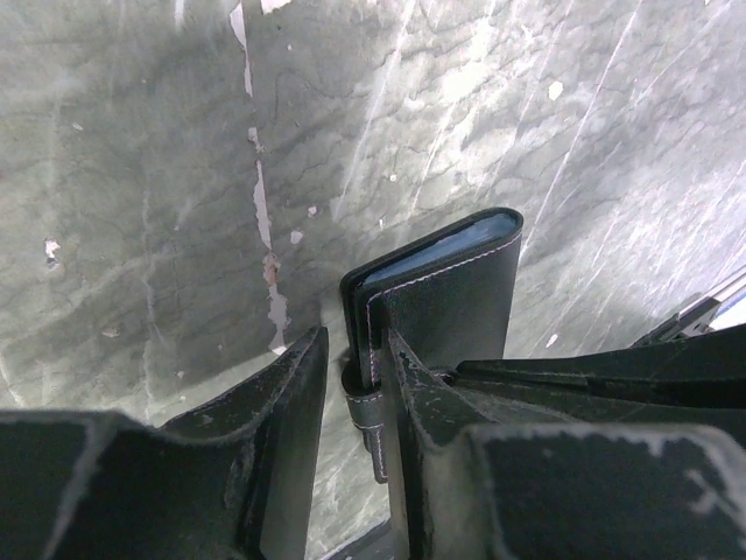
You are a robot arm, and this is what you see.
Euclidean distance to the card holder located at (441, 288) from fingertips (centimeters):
2.8
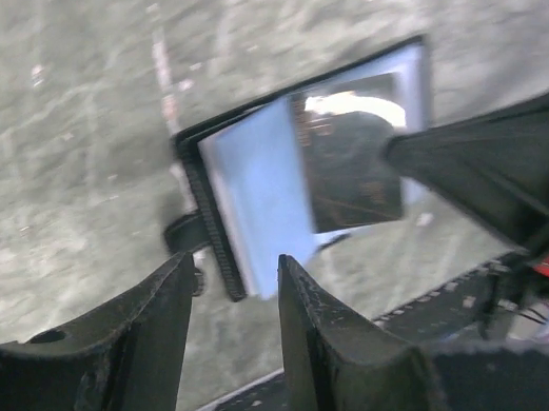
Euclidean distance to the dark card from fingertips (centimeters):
10.7
